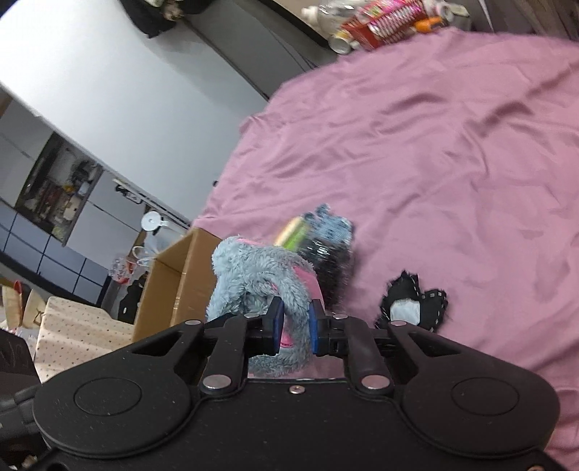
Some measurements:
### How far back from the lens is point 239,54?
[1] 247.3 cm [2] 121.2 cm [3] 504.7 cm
2

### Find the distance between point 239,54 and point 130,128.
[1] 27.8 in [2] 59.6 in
1

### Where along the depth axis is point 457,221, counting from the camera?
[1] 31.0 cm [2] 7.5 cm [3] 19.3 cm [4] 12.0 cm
3

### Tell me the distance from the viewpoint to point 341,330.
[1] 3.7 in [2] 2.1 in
1

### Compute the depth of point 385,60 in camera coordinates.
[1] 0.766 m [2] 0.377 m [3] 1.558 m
2

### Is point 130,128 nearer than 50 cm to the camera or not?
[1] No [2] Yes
1

